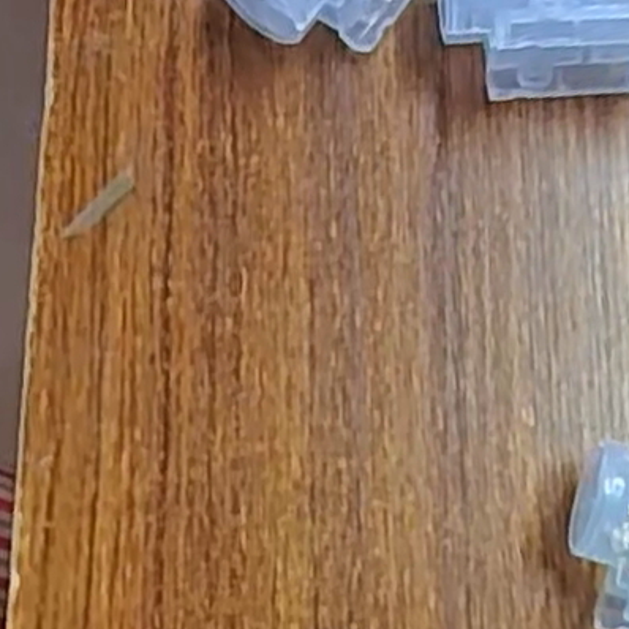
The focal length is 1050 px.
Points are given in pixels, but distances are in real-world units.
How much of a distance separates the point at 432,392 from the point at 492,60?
7.8 cm

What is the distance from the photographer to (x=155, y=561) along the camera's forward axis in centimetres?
22.3

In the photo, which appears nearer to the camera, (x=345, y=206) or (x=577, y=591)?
(x=577, y=591)

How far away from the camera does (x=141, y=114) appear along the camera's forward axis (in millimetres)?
249

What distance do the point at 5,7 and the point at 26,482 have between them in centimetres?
111.0

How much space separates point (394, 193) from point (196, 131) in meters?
0.048

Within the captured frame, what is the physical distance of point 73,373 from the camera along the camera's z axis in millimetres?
235

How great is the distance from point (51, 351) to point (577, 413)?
11.6 centimetres

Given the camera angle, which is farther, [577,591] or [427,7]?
[427,7]

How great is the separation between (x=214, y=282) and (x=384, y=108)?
57 millimetres

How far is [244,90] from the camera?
250mm

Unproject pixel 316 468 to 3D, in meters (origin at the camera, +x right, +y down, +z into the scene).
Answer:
(0.001, 0.033, 0.227)

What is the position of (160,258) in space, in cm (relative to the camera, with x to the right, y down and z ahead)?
(-3.4, -1.2, 24.1)

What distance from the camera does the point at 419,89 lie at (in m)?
0.249

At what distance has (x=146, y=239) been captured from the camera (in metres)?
0.242

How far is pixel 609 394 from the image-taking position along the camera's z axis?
0.747 feet

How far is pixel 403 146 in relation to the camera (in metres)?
0.245

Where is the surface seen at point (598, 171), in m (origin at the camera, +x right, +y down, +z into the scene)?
(0.066, -0.033, 0.241)

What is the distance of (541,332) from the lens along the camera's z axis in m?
0.232

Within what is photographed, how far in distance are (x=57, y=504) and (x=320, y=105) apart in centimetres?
10.7
